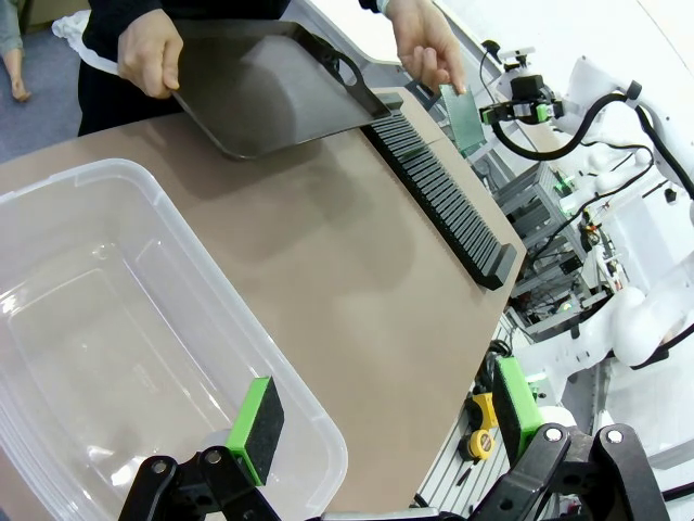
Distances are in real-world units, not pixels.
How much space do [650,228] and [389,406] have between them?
3.343 meters

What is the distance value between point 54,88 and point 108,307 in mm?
1518

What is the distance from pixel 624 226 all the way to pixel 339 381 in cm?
335.8

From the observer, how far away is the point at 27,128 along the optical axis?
1.052 metres

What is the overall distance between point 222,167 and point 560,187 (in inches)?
118.83

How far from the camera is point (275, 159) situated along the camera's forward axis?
0.583m

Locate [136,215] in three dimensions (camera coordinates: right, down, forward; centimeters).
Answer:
(-19.3, -4.7, 32.4)

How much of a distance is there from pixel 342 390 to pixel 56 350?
0.322 metres

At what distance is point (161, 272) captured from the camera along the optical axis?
34.4 centimetres

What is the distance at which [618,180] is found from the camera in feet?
7.886

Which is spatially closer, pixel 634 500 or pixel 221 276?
pixel 634 500

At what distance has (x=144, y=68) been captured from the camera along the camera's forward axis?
35.2 cm

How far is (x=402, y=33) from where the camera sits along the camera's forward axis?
450 mm

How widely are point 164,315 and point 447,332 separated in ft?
1.560

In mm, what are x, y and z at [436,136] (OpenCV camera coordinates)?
(247, -358, 1026)

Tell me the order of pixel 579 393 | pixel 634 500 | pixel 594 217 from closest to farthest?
pixel 634 500, pixel 579 393, pixel 594 217

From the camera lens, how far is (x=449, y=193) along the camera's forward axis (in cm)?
86.9

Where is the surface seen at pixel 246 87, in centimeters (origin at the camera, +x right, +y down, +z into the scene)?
(-14.6, -26.0, 52.0)

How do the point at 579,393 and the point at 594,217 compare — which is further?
the point at 594,217

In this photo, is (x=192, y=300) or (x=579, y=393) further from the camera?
(x=579, y=393)

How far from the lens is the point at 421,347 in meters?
0.601

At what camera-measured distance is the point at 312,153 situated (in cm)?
64.9

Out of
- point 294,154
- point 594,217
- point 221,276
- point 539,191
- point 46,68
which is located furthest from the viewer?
point 594,217
